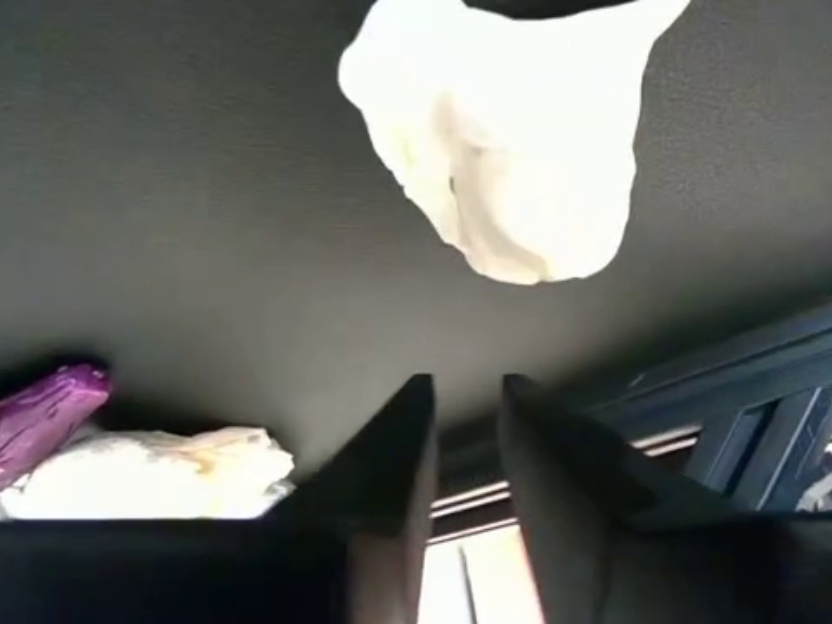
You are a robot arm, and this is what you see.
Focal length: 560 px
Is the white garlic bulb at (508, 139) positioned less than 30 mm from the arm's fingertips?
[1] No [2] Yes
1
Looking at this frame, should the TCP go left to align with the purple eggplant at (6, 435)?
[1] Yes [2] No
1
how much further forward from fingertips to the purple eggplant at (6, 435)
11 mm.
